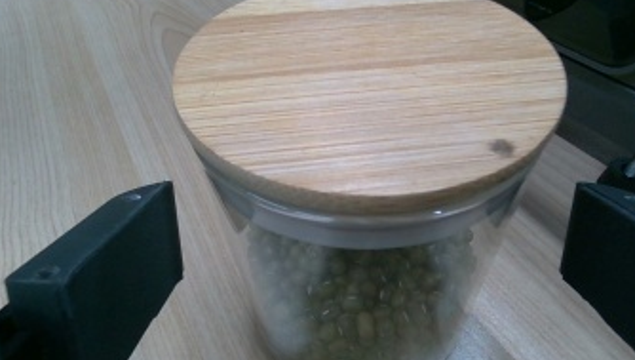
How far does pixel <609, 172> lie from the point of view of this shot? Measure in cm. Roughly 18.5 cm from the viewpoint.
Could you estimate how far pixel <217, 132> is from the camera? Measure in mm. About 76 mm.
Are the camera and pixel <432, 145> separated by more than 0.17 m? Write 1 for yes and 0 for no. 0
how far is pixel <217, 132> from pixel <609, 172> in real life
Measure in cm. About 18.9 cm apart.
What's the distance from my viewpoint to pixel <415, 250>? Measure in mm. 76 mm.
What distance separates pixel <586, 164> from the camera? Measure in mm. Maybe 202 mm.
